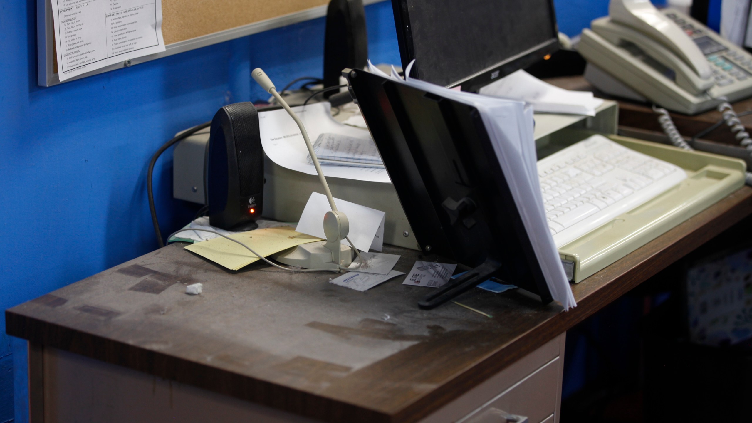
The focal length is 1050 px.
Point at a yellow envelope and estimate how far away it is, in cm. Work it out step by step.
Location: (254, 241)
Opposite edges: (186, 249), (319, 238)
Span in the image = sqrt((319 - 186)^2 + (249 - 238)^2) = 133 px
Real span ≈ 18.8 cm
Distance from the camera = focal length * real span / span in the image = 1050 * 18.8 / 133 = 148.4 cm
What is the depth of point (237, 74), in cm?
177.0
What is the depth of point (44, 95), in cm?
147.3
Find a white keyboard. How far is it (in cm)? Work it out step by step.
Location: (598, 185)
Opposite edges: (544, 200), (679, 167)
Span in the image = sqrt((679 - 544)^2 + (200 - 167)^2) = 139 px
Real span ≈ 21.8 cm
Distance from the camera = focal length * real span / span in the image = 1050 * 21.8 / 139 = 164.7 cm
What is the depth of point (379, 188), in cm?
148.9
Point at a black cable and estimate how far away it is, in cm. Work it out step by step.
Location: (152, 170)
Opposite edges: (159, 247), (194, 126)
Span in the image = sqrt((194 - 159)^2 + (247 - 126)^2) = 126 px
Real span ≈ 19.6 cm
Distance from the camera = focal length * real span / span in the image = 1050 * 19.6 / 126 = 163.3 cm
